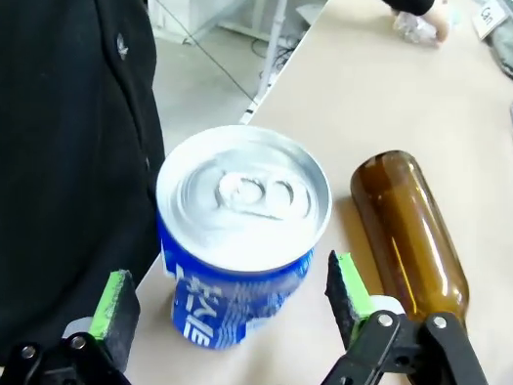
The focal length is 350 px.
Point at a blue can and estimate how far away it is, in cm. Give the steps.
Pixel: (244, 198)
Edges: (162, 245), (325, 225)
Apparent size = sqrt((325 - 162)^2 + (245 - 225)^2) = 164 px
Actual size ≈ 4.8 cm
Distance = focal length * actual size / apparent size = 350 * 4.8 / 164 = 10.2 cm
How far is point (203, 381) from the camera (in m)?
0.177
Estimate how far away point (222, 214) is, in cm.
9.9
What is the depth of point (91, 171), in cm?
19.5
